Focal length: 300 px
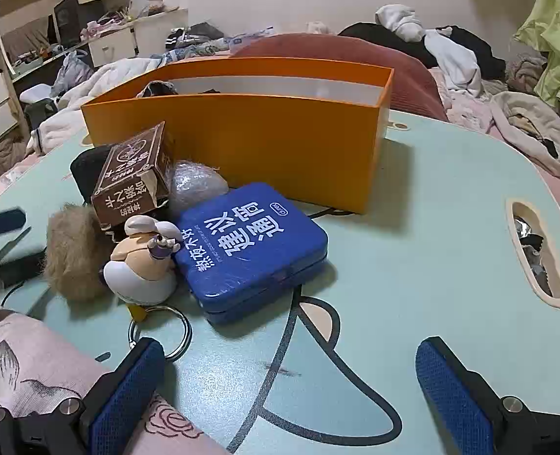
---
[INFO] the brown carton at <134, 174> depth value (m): 0.13
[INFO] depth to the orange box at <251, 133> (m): 0.16
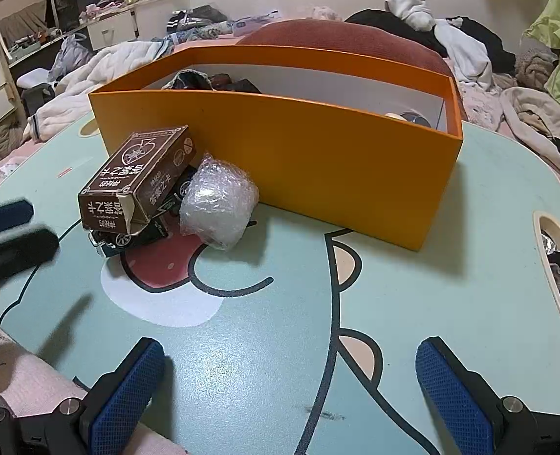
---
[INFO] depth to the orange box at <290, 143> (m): 0.14
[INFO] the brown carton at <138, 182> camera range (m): 0.12
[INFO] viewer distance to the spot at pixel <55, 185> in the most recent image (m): 0.21
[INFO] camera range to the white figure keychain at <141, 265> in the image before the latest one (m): 0.12
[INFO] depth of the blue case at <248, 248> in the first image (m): 0.13
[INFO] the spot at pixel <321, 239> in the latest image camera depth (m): 0.15
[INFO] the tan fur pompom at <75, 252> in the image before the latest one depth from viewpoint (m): 0.12
